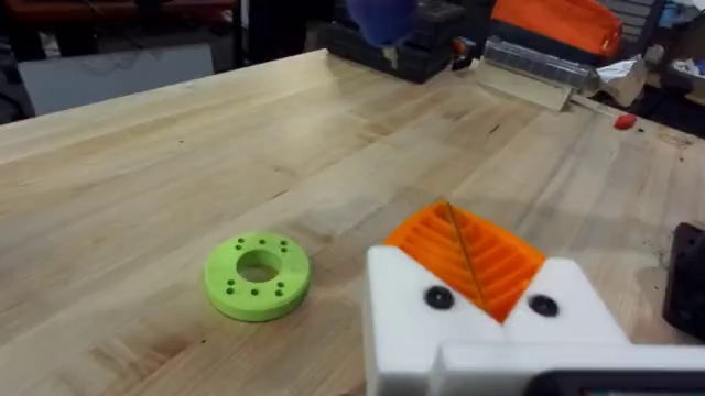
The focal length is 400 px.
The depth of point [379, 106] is 0.685 metres.
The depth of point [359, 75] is 0.786 metres.
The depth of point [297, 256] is 0.357 metres.
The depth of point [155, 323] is 0.307 metres.
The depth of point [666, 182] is 0.610 metres.
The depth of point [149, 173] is 0.453 metres.
